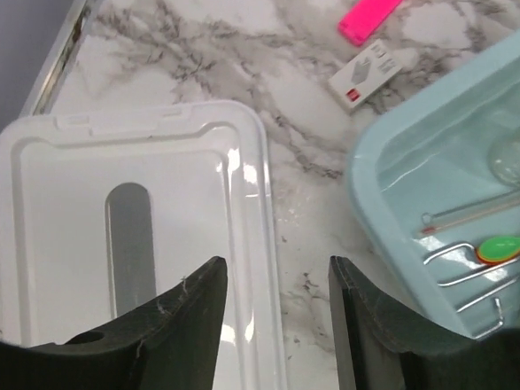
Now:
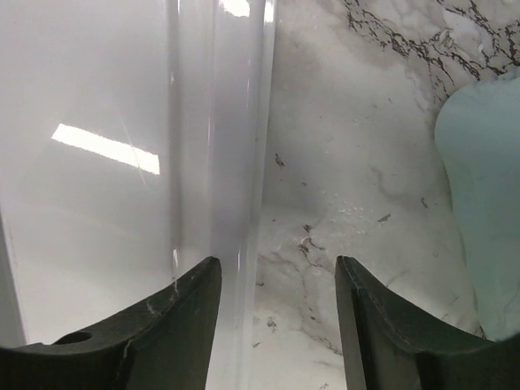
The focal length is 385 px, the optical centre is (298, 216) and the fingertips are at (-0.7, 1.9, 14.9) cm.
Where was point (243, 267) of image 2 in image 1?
[273, 302]
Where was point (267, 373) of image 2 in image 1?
[300, 380]
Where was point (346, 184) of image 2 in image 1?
[321, 246]
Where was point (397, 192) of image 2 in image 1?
[352, 247]
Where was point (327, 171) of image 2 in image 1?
[309, 241]
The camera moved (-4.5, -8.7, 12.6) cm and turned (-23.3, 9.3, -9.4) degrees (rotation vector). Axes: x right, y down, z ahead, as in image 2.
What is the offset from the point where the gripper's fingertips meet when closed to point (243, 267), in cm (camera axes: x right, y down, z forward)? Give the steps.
Match in image 1: (273, 302)
Lens distortion: small
Corrected for the turn = (273, 302) rotated by (23.3, -9.3, 9.4) degrees = (208, 133)
Shift in y = 133 - 267 = -134 px
Pixels from centre = 133 - 216 = -83 px
Depth = (focal length · move down - pixels from centre · move ahead) / shift = (385 · (-8.7) - (-83) · 12.6) / (-134) = (-3349.5 - (-1045.8)) / (-134) = -2303.7 / (-134) = 17.2 cm
Right of the camera = (x - centre x) · depth / focal length = (243 - 298) · 17.2 / 385 = -2.5 cm
Down from the camera = (y - centre y) · depth / focal length = (267 - 216) · 17.2 / 385 = 2.3 cm
Offset = (right, down, depth) - fingertips = (-2.5, 2.3, 17.2) - (-0.7, 1.9, 14.9) = (-1.8, 0.4, 2.3) cm
Is that point where the fingertips would close? no
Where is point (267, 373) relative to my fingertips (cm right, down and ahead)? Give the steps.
Match in image 1: (300, 380)
Lens distortion: small
Corrected for the turn = (300, 380) rotated by (23.3, -9.3, 9.4) degrees = (226, 209)
Shift in y = 209 - 373 = -164 px
Pixels from centre = 209 - 216 = -7 px
Depth = (focal length · move down - pixels from centre · move ahead) / shift = (385 · (-8.7) - (-7) · 12.6) / (-164) = (-3349.5 - (-88.2)) / (-164) = -3261.3 / (-164) = 19.9 cm
Right of the camera = (x - centre x) · depth / focal length = (267 - 298) · 19.9 / 385 = -1.6 cm
Down from the camera = (y - centre y) · depth / focal length = (373 - 216) · 19.9 / 385 = 8.1 cm
Offset = (right, down, depth) - fingertips = (-1.6, 8.1, 19.9) - (-0.7, 1.9, 14.9) = (-0.9, 6.2, 5.0) cm
Is that point where the fingertips would close? no
